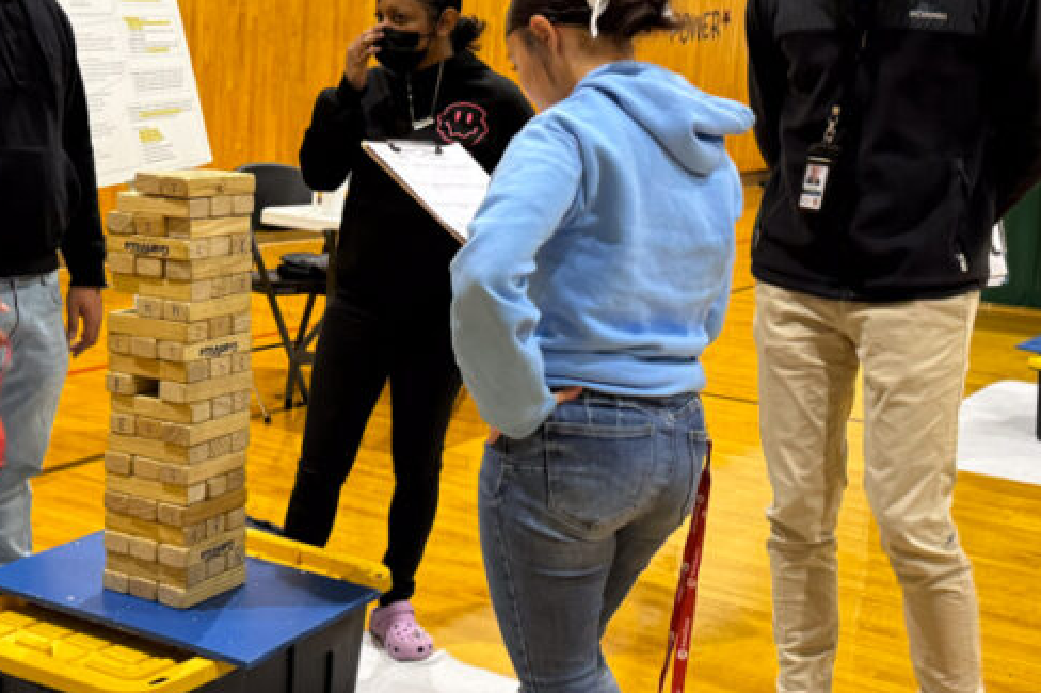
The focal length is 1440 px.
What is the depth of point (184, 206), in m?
2.42
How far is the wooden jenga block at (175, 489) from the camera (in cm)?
247.7
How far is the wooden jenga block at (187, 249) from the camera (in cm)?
244.2
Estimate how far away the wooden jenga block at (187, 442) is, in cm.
250.2
